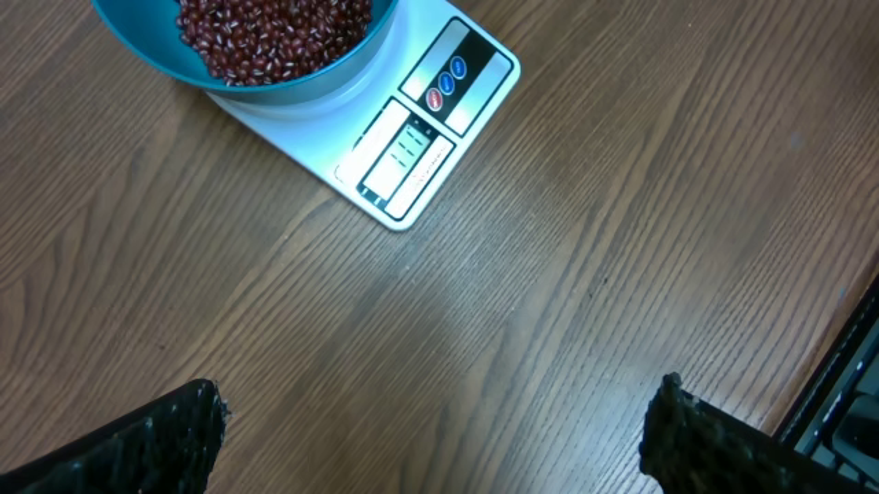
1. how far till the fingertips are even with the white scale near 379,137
Approximately 23.2 cm
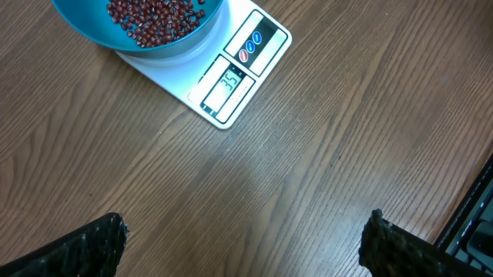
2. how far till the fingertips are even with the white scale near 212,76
Approximately 23.1 cm
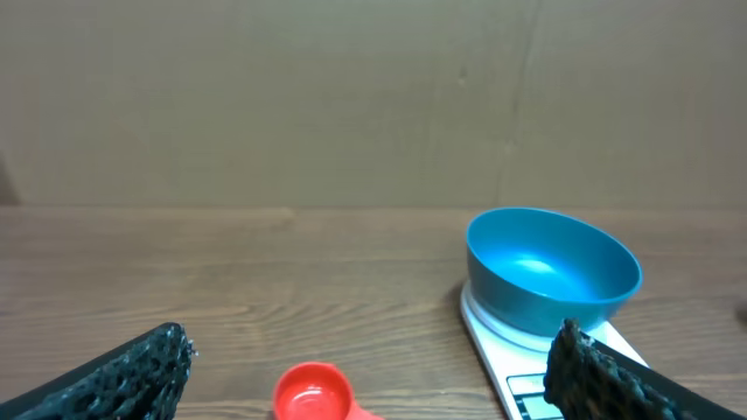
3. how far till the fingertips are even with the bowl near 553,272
Approximately 30.0 cm
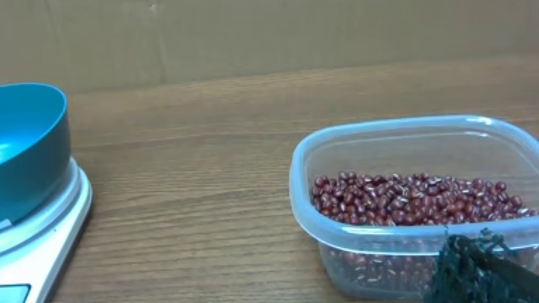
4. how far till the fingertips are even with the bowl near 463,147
Approximately 21.0 cm
